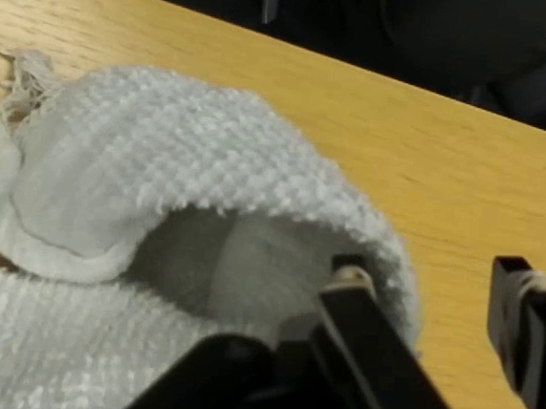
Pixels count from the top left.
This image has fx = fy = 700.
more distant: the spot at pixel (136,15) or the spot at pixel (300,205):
spot at pixel (136,15)
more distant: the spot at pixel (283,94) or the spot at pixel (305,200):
spot at pixel (283,94)
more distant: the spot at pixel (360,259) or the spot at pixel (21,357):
spot at pixel (21,357)
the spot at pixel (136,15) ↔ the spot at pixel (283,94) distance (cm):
6.9
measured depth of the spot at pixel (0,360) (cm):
19.5
